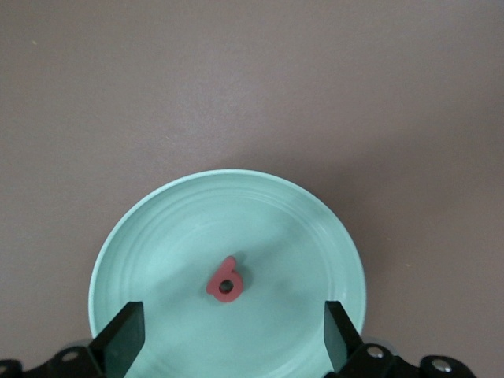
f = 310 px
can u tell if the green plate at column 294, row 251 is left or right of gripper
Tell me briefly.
I'm going with right.
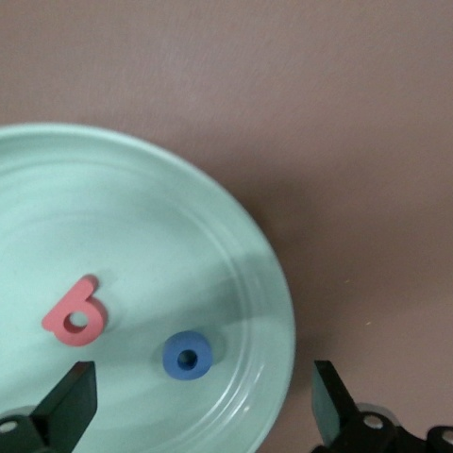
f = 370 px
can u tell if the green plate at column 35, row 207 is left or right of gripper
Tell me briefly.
I'm going with left.
